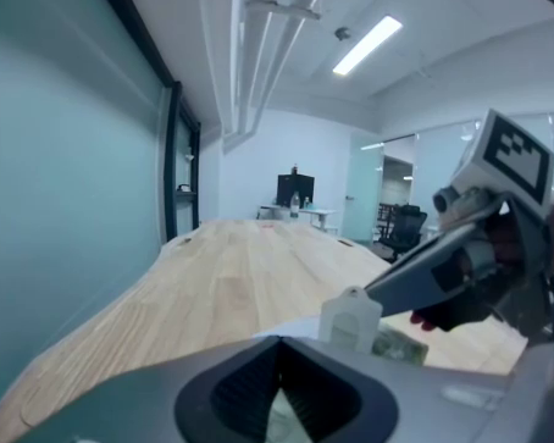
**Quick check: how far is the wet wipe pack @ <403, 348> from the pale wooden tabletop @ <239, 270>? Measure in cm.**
37 cm

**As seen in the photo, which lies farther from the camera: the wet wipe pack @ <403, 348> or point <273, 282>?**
point <273, 282>

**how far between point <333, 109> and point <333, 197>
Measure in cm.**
188 cm

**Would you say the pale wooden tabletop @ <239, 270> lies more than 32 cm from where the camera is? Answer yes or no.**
yes

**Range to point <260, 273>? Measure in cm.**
42 cm

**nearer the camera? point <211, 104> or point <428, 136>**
point <211, 104>

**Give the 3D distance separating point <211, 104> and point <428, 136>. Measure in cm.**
350 cm

